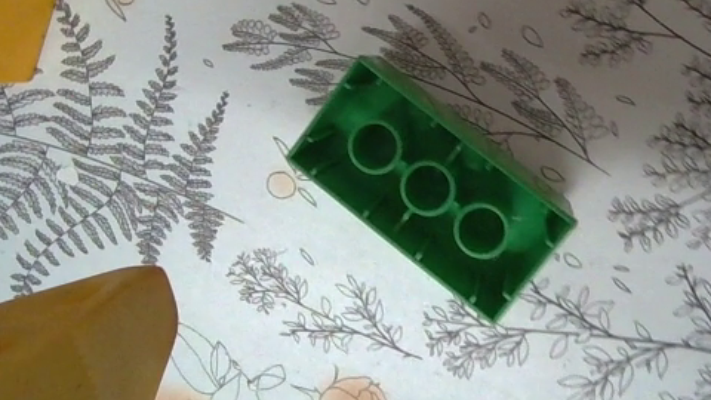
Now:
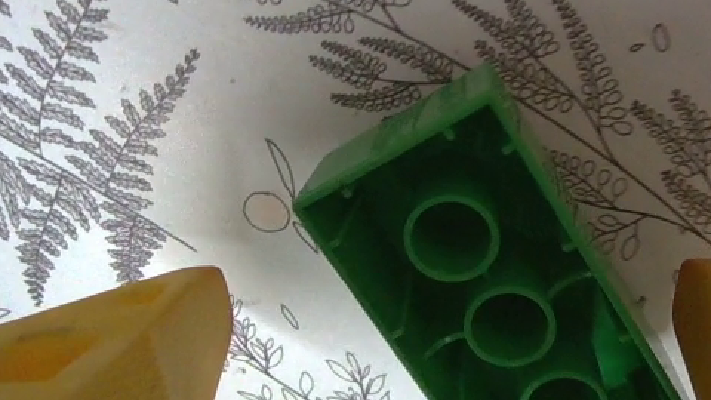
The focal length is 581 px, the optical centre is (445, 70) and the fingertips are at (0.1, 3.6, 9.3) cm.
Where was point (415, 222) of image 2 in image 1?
[353, 144]
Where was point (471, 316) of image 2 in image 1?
[404, 189]
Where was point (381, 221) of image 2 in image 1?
[338, 153]
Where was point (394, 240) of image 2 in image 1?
[347, 160]
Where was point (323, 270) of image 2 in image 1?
[322, 218]
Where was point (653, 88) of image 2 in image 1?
[490, 51]
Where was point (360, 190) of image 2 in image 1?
[320, 138]
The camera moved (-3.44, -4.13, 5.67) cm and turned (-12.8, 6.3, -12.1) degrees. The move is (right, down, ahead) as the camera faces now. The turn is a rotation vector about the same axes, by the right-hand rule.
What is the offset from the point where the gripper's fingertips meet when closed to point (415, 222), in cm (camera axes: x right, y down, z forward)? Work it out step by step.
Match in image 1: (353, 144)
Lens distortion: small
Without the rotation = (353, 144) rotated by (12.8, -6.3, 12.1) degrees = (286, -14)
Disparity in y = -14 − 222 = -236 px
Pixels from centre = -14 − 70 = -84 px
Depth = (focal length × move down − pixels from centre × move ahead) / disparity = (581 × (-4.13) − (-84) × 5.67) / (-236) = (-2399.53 − (-476.28)) / (-236) = -1923.25 / (-236) = 8.1 cm
Right of the camera = (x − centre x) × depth / focal length = (415 − 445) × 8.1 / 581 = -0.4 cm
Down from the camera = (y − centre y) × depth / focal length = (222 − 70) × 8.1 / 581 = 2.1 cm
Offset = (right, down, depth) − fingertips = (-0.4, 2.1, 8.1) − (0.1, 3.6, 9.3) = (-0.5, -1.5, -1.2) cm
Between the fingers? maybe
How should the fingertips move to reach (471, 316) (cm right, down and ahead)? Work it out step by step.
Match in image 1: (404, 189)
Lens distortion: small
Without the rotation = (404, 189) rotated by (12.8, -6.3, 12.1) degrees = (330, 41)
Disparity in y = 41 − 316 = -275 px
Pixels from centre = 41 − 70 = -29 px
Depth = (focal length × move down − pixels from centre × move ahead) / disparity = (581 × (-4.13) − (-29) × 5.67) / (-275) = (-2399.53 − (-164.43)) / (-275) = -2235.1 / (-275) = 8.1 cm
Right of the camera = (x − centre x) × depth / focal length = (471 − 445) × 8.1 / 581 = 0.4 cm
Down from the camera = (y − centre y) × depth / focal length = (316 − 70) × 8.1 / 581 = 3.4 cm
Offset = (right, down, depth) − fingertips = (0.4, 3.4, 8.1) − (0.1, 3.6, 9.3) = (0.3, -0.2, -1.2) cm
Between the fingers? yes
